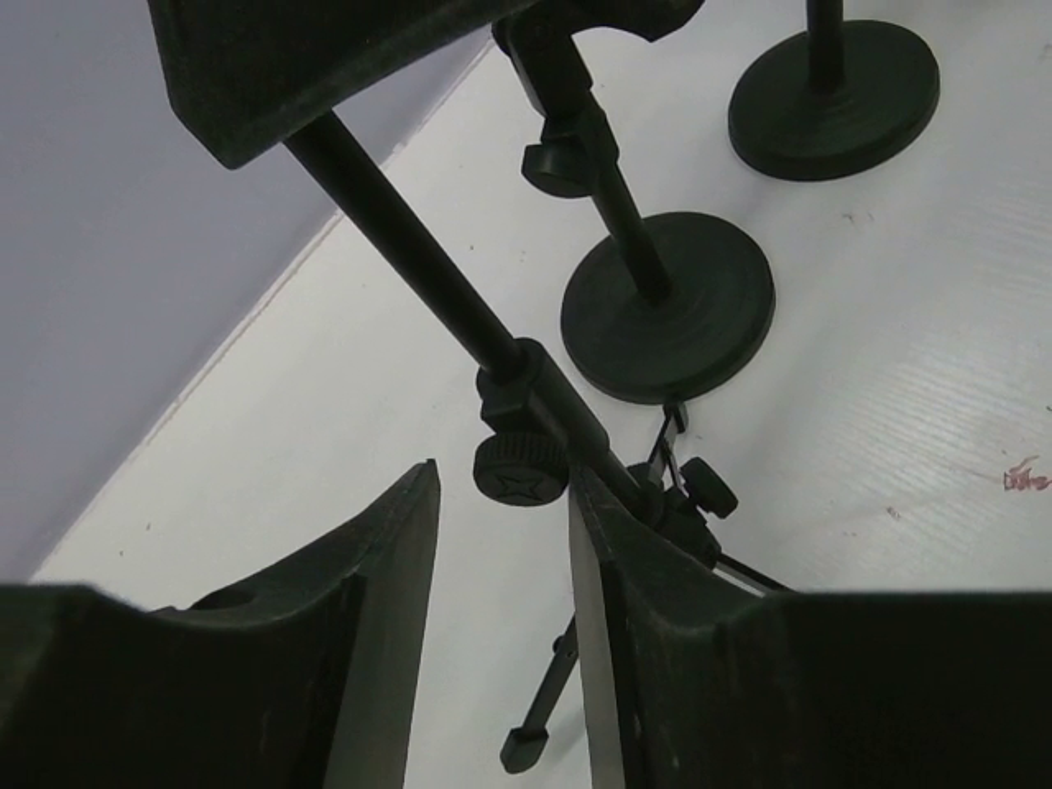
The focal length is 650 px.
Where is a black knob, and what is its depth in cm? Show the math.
Position in the image: (520, 467)
Opposite edges: (474, 469), (567, 469)
Apparent size = 567 - 474 = 93 px
Real size ≈ 2.1 cm
Distance from the camera = focal length * real size / apparent size = 650 * 2.1 / 93 = 14.7 cm
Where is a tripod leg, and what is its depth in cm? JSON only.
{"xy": [523, 747], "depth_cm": 26.5}
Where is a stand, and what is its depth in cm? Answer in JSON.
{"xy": [845, 91], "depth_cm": 35.3}
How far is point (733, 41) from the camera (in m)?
0.427
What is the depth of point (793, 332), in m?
0.321
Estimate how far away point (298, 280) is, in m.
0.505
